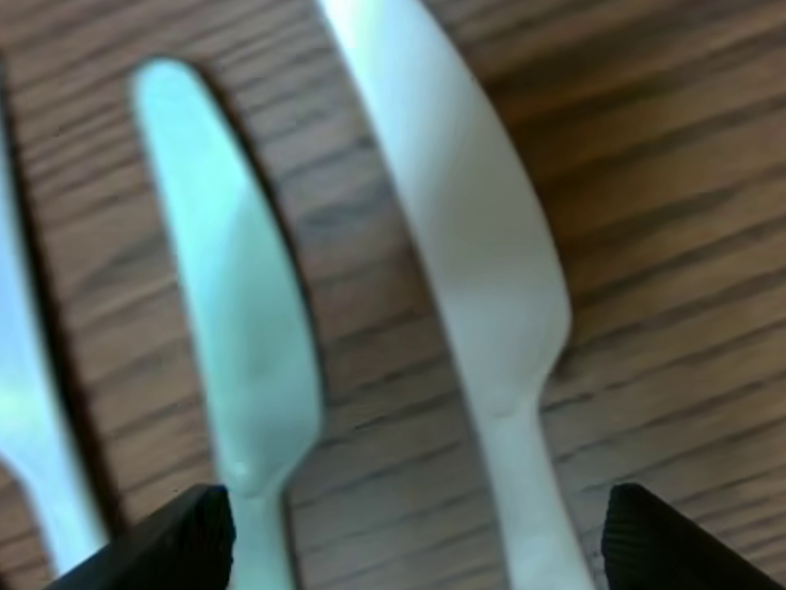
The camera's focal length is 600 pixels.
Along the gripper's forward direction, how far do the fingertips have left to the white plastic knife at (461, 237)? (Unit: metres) 0.031 metres.
